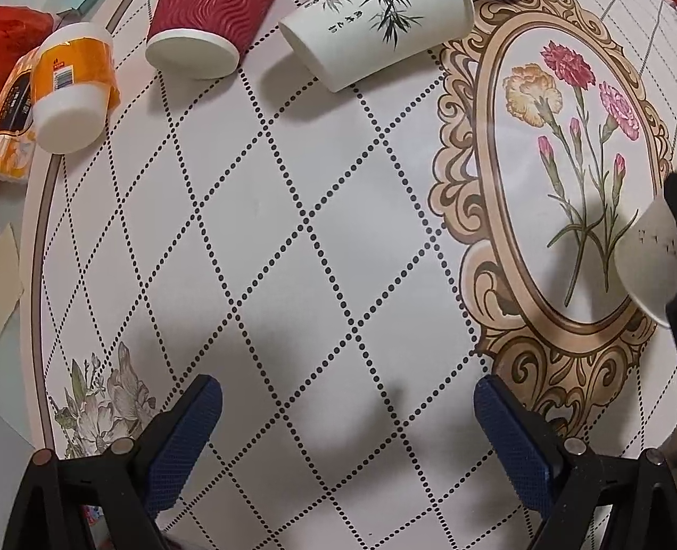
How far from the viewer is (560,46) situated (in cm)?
26.0

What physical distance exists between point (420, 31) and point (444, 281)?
21.9 cm

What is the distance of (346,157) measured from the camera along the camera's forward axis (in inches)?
11.12

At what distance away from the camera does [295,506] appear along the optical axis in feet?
0.927

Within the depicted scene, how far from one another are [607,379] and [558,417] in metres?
0.075

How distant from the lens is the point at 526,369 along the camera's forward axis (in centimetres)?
26.5

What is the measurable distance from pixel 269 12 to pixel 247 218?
10.36 inches

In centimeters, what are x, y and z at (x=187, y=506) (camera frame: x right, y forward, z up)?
(-18.7, 29.4, -28.0)

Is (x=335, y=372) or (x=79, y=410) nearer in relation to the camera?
(x=335, y=372)

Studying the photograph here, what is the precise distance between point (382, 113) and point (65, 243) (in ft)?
1.359

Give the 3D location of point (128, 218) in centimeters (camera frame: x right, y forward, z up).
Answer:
(-23.2, 30.4, 6.4)

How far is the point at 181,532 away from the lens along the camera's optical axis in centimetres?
29.5

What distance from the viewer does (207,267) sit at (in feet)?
0.962

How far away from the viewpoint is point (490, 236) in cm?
27.0

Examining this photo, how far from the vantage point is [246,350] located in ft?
0.946

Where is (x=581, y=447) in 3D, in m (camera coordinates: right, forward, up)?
(0.066, 0.061, -0.047)

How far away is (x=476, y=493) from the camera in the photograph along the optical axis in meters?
0.265

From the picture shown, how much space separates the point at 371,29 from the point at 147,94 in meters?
0.279

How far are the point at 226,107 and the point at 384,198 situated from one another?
19.0 cm

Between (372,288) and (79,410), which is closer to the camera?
(372,288)

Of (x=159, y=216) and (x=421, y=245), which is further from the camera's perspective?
(x=159, y=216)
